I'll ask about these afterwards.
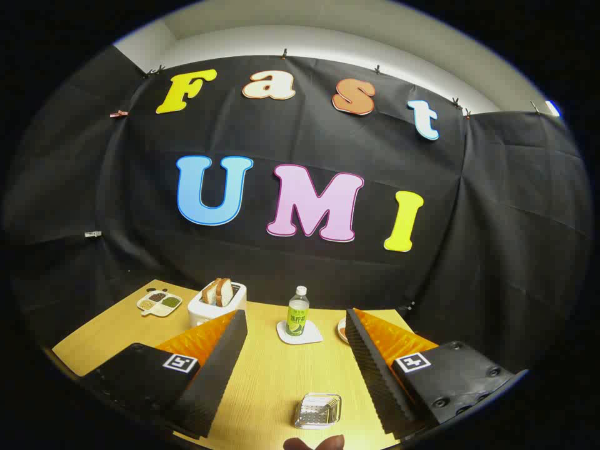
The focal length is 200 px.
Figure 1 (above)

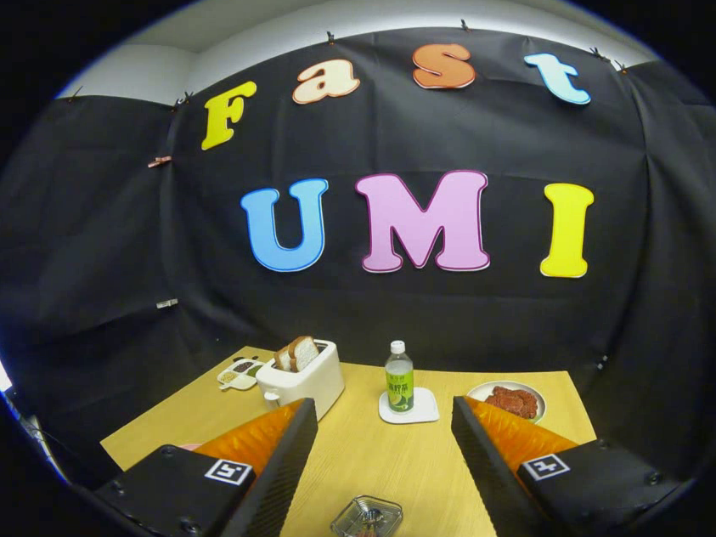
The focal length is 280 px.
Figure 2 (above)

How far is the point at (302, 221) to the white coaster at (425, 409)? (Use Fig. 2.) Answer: Approximately 27.9 inches.
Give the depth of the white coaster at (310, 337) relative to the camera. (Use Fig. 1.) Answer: It's 22.0 inches away.
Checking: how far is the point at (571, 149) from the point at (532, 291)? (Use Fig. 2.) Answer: Best guess: 20.6 inches.
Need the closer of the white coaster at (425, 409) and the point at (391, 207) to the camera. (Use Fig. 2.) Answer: The white coaster at (425, 409) is nearer.
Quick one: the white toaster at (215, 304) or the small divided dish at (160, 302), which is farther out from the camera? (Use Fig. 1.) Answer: The small divided dish is the more distant one.
